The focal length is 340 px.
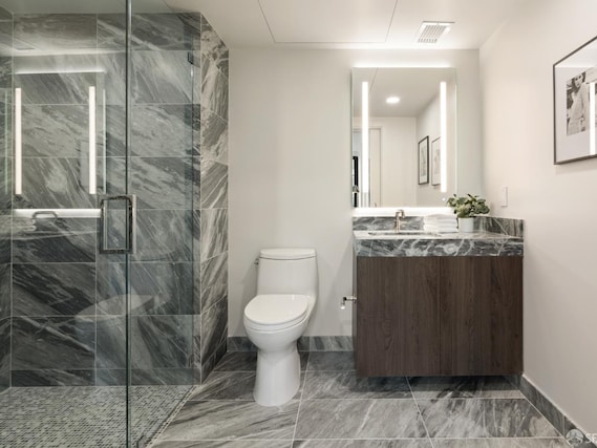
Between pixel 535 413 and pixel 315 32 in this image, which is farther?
pixel 315 32

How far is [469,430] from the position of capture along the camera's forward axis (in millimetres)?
1593

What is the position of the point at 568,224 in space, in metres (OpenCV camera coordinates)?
(1.21, 0.00, 1.50)

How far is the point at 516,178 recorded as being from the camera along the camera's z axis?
1.95 metres

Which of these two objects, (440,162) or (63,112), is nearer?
(63,112)

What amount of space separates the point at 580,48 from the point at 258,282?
2.08m

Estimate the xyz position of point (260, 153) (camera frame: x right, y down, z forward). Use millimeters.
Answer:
(-282, -524, 2500)

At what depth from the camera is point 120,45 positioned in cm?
174

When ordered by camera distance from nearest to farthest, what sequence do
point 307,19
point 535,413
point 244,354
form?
point 535,413, point 307,19, point 244,354

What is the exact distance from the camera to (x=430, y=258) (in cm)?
185

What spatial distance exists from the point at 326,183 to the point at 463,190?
1009 millimetres

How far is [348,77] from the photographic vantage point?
8.12ft

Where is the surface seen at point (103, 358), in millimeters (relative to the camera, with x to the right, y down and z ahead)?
(-1063, 732, 1833)

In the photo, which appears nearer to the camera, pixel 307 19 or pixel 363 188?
pixel 307 19

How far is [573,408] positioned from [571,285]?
54cm

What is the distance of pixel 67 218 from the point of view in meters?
1.84

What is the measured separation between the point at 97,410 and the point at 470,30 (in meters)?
3.13

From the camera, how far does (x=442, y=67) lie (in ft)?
8.09

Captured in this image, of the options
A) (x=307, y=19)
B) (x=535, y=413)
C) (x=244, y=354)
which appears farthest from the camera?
(x=244, y=354)

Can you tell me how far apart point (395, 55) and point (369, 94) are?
0.35m

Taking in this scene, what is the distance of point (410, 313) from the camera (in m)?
1.85

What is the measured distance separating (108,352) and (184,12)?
2034mm

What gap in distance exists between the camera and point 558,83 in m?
1.55
